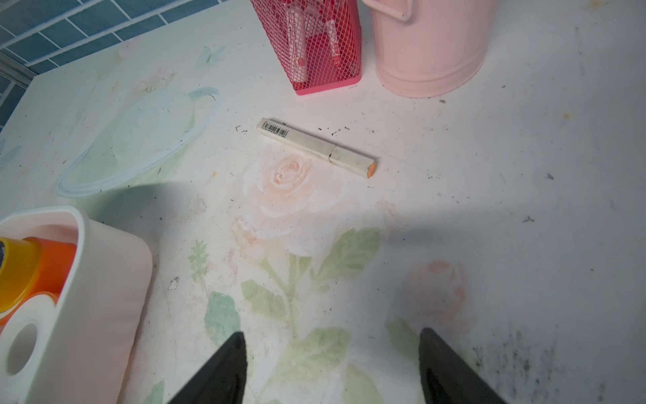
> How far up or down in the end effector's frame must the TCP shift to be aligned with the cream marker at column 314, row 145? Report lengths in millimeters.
Up by 44 millimeters.
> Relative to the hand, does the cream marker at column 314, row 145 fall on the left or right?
Left.
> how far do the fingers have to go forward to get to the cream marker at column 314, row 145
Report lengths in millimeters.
147 millimeters.
